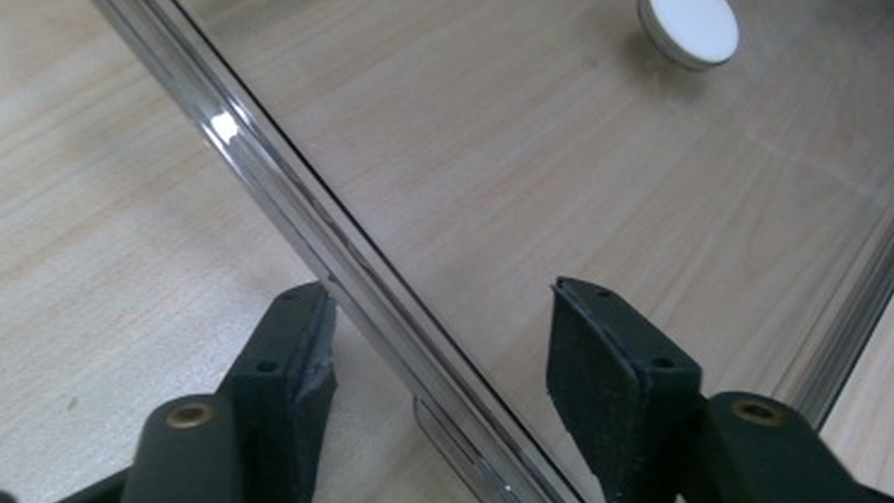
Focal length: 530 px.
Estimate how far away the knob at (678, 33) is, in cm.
18.4
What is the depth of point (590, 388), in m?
0.082
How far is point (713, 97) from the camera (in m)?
0.184
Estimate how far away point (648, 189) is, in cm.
16.1
